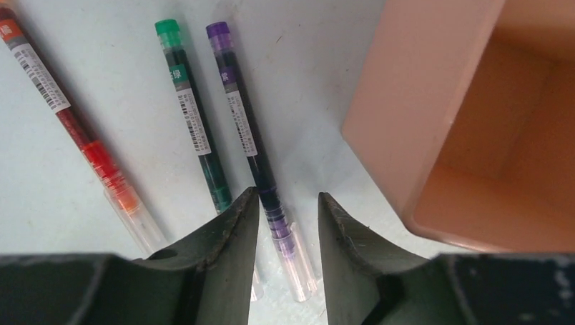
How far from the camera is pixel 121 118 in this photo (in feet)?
0.48

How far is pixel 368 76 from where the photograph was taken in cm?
12.2

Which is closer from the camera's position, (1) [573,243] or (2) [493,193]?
(1) [573,243]

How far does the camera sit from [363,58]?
137 millimetres

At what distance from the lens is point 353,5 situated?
0.428 feet

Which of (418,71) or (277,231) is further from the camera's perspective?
(277,231)

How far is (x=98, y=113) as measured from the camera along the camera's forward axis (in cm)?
14.5

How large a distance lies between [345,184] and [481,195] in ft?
0.20

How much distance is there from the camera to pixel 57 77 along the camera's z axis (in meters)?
0.14

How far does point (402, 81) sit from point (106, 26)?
12.8 centimetres

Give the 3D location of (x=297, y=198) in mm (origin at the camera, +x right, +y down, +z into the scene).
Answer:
(5, 19, 156)

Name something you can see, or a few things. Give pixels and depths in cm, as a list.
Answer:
- purple pen (252, 136): 14.4 cm
- red-orange pen (64, 111): 13.7 cm
- green pen (193, 126): 13.9 cm

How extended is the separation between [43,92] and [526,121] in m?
0.22

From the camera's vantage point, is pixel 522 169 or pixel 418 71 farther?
pixel 522 169

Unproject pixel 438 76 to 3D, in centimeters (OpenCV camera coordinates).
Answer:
(3.1, -1.8, 6.2)

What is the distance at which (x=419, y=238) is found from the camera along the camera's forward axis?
0.531 ft

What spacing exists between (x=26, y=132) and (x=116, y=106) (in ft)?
0.16

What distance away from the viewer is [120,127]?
147 millimetres
